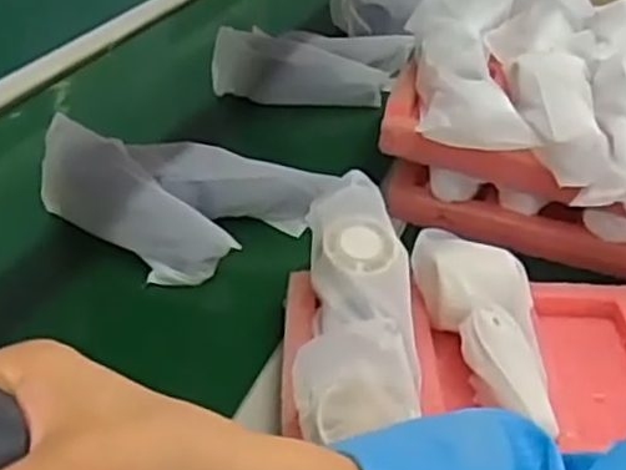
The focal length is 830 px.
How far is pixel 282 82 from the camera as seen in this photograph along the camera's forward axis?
891 millimetres

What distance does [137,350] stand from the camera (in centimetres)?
63.3

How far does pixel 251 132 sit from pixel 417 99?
247 mm

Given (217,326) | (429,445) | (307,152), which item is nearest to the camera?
(429,445)

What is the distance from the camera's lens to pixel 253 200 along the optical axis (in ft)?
2.32

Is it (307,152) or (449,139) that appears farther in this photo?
(307,152)

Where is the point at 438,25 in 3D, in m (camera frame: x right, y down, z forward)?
(0.116, -0.194, 0.751)

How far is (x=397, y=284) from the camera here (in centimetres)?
55.9

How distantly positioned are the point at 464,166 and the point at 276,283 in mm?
195

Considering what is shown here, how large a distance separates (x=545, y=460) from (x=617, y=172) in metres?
0.31

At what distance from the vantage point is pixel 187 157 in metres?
0.70

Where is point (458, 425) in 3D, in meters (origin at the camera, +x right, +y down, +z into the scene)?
(0.071, 0.092, 0.411)

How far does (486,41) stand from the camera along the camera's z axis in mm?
771

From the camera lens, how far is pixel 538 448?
15.55 inches

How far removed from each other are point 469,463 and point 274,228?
1.283 ft

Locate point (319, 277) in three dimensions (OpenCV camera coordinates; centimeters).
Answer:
(0.5, 2.8, 56.8)

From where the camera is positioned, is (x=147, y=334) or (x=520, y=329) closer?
(x=520, y=329)

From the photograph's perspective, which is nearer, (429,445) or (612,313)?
(429,445)

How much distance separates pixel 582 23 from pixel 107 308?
0.52 metres

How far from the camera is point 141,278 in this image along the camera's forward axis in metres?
0.65

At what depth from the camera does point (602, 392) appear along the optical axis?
0.58 m

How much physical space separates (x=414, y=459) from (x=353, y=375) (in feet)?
0.35

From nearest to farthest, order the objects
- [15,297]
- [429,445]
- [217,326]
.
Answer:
1. [429,445]
2. [15,297]
3. [217,326]
